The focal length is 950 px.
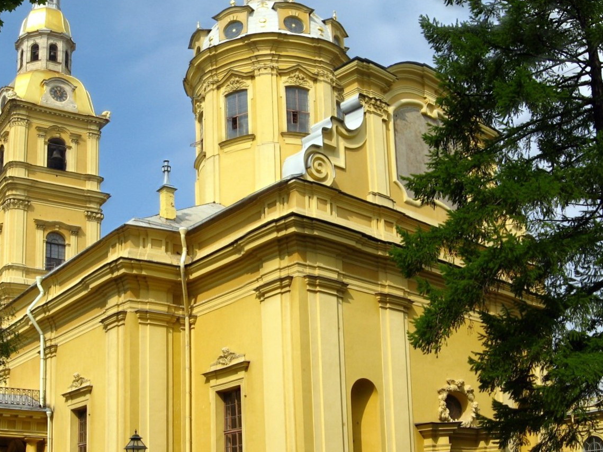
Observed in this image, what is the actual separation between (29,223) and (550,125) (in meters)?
29.0

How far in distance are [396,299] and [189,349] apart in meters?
6.04

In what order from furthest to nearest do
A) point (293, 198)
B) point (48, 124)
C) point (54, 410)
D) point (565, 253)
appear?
point (48, 124), point (54, 410), point (293, 198), point (565, 253)

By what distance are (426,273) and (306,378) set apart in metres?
6.48

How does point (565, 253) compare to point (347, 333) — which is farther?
point (347, 333)

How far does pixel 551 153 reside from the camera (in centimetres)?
1909

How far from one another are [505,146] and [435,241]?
2.49 metres

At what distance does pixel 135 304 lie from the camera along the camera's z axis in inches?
1043

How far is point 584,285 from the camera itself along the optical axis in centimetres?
1806

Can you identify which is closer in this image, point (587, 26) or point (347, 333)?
point (587, 26)

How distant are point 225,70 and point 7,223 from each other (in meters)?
15.3

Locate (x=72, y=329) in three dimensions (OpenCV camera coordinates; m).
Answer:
(-7.41, 3.36, 30.42)

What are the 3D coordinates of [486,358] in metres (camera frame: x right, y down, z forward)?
(3.60, 2.58, 18.89)

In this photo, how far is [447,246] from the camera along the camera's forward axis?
19340 millimetres

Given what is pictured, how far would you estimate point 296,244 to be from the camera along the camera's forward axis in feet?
77.6

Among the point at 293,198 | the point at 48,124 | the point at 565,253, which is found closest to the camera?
the point at 565,253

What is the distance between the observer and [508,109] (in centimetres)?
1861

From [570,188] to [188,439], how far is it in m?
13.6

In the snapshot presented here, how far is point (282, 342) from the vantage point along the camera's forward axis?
23390 millimetres

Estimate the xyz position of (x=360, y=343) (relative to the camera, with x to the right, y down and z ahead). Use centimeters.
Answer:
(152, 306, 2495)

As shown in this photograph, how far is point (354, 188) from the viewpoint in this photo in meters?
27.0

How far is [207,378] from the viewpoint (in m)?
26.1

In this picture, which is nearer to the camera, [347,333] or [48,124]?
[347,333]
